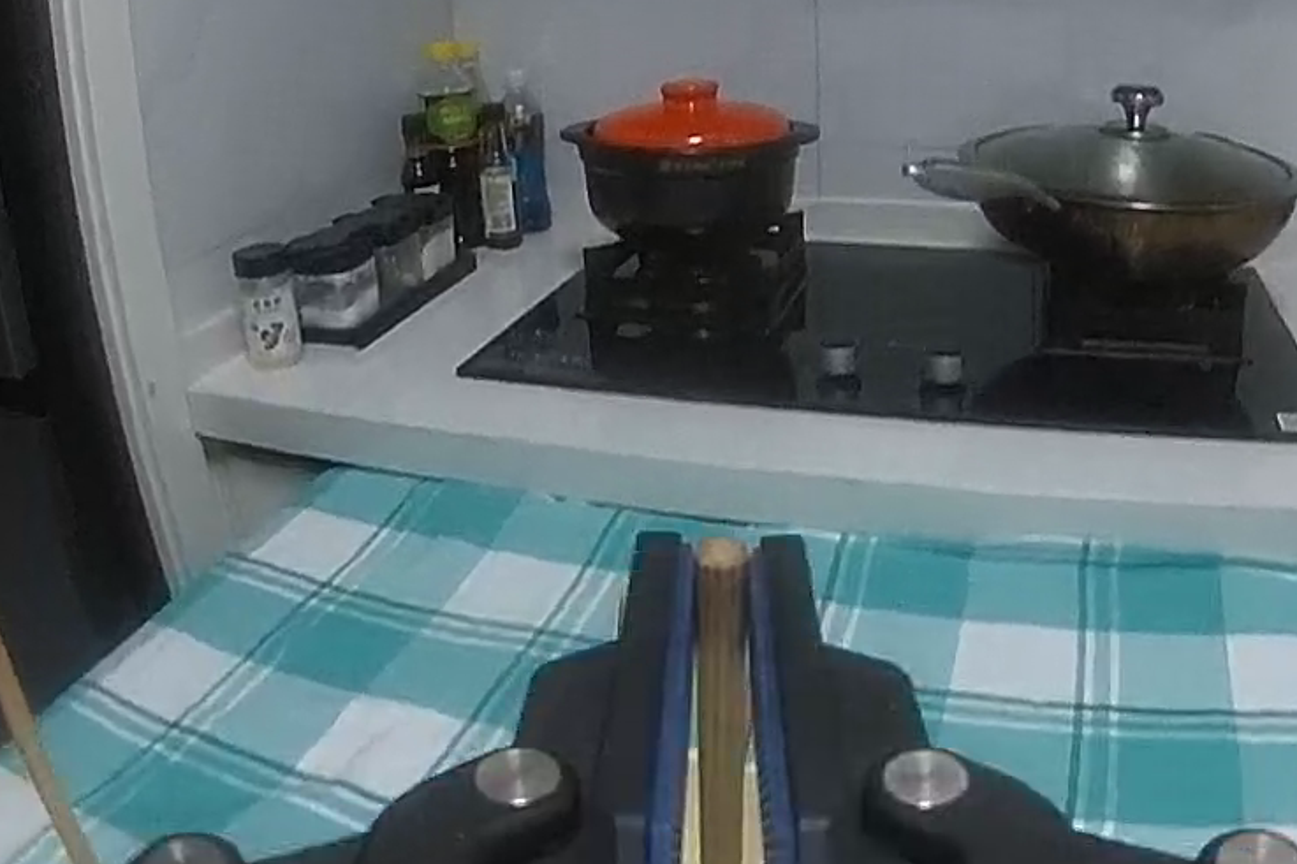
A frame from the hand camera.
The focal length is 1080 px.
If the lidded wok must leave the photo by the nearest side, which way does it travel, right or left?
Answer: right
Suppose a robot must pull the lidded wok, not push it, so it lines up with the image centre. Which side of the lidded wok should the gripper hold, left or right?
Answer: left
